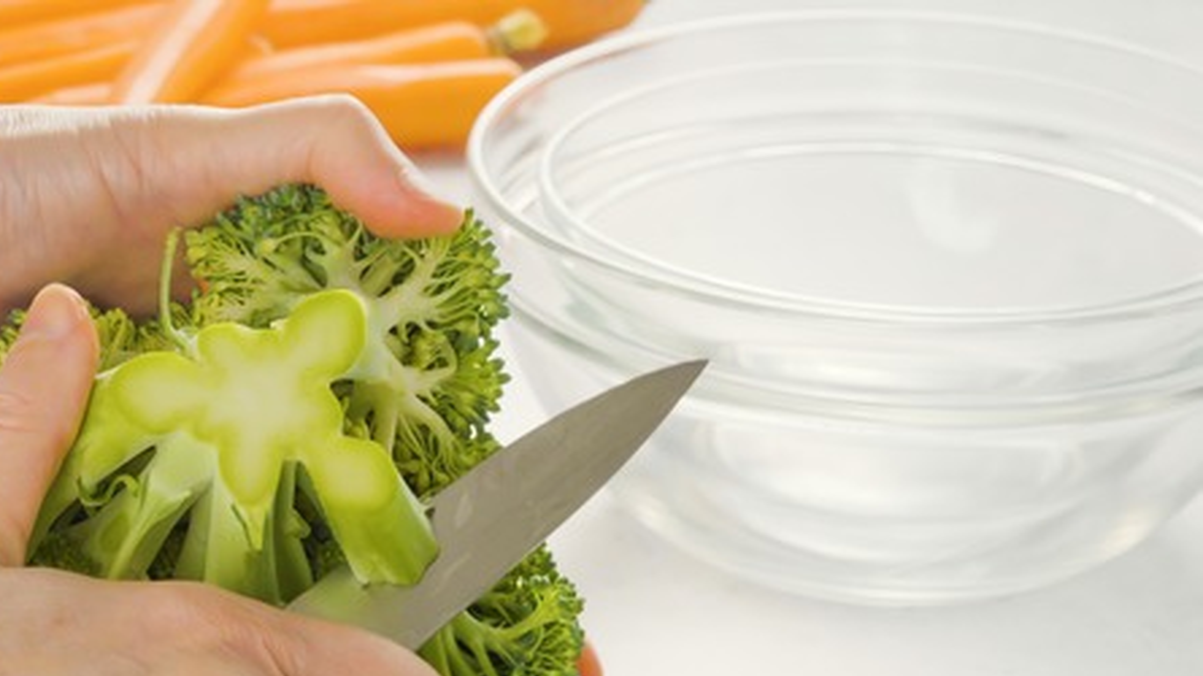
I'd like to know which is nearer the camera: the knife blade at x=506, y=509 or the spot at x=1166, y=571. The nearer one is the knife blade at x=506, y=509.
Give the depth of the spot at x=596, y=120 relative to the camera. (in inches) Around 34.2in.
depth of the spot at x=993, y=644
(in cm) Estimated at 80.2cm.
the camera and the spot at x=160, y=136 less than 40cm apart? nope
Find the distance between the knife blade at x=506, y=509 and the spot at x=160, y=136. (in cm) It's about 11.2cm.
